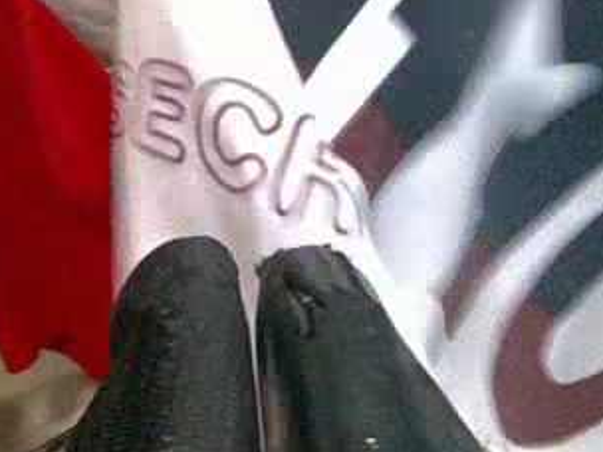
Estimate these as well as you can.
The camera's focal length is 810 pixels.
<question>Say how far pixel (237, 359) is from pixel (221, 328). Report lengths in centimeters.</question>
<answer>I get 0.4 cm.</answer>
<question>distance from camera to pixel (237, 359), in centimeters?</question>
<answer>The depth is 7.3 cm.</answer>
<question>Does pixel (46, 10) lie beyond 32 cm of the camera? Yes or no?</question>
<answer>Yes.</answer>
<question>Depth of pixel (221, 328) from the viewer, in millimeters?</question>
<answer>75 mm or so.</answer>
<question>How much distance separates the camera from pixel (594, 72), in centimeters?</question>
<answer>It's about 19.0 cm away.</answer>
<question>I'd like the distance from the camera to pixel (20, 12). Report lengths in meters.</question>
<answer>I'd estimate 0.764 m.</answer>
